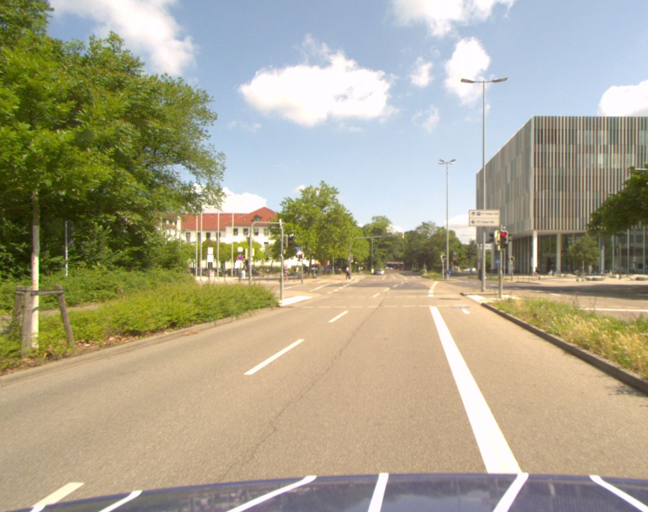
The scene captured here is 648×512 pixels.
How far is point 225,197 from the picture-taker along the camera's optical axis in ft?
115

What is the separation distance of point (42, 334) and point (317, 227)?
45.4 metres

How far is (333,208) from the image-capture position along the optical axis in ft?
179

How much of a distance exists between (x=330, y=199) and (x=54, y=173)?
4629cm

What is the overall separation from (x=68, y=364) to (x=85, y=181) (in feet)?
9.86

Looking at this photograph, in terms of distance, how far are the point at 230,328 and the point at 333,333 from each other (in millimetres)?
3205

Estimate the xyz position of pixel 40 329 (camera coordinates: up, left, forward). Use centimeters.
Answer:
(-136, 503, 836)

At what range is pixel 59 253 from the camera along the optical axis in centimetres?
1725

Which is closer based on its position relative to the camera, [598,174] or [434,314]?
[434,314]

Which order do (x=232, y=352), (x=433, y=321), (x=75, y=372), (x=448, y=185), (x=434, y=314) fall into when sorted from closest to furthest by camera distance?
(x=75, y=372)
(x=232, y=352)
(x=433, y=321)
(x=434, y=314)
(x=448, y=185)

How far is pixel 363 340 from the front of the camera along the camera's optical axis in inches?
369

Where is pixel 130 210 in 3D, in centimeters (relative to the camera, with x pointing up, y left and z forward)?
(204, 869, 2076)

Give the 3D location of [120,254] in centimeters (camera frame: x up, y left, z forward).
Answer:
(2, 899, 2041)

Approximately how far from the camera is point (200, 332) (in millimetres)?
11100

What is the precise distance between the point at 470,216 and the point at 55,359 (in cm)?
2022

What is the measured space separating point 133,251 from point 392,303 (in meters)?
11.9

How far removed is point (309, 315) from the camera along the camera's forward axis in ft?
49.1

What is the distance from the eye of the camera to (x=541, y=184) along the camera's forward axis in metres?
67.3

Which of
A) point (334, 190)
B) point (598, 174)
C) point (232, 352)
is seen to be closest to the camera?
point (232, 352)

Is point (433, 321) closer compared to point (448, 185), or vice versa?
point (433, 321)

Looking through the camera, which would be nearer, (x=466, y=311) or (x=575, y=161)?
(x=466, y=311)

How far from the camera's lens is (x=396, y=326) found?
11163 mm

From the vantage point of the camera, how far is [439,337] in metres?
8.99
